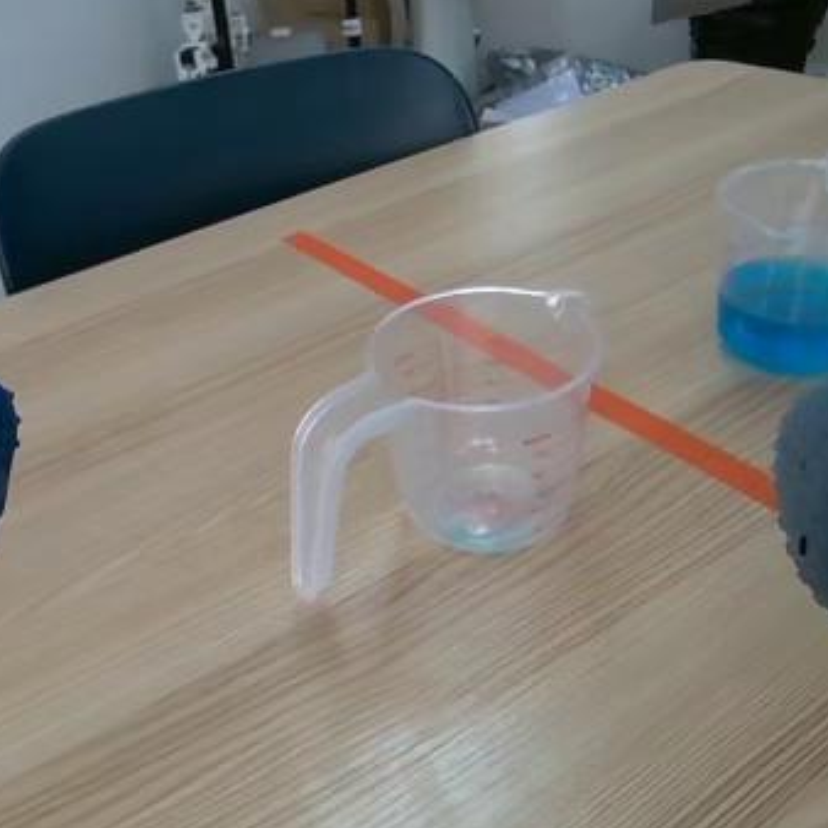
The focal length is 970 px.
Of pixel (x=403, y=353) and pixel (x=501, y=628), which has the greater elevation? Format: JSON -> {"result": "pixel (x=403, y=353)"}
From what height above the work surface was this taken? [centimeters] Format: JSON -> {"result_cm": 28.7}
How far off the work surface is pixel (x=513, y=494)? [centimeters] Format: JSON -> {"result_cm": 4.1}
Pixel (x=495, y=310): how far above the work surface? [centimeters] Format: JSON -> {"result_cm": 8.2}
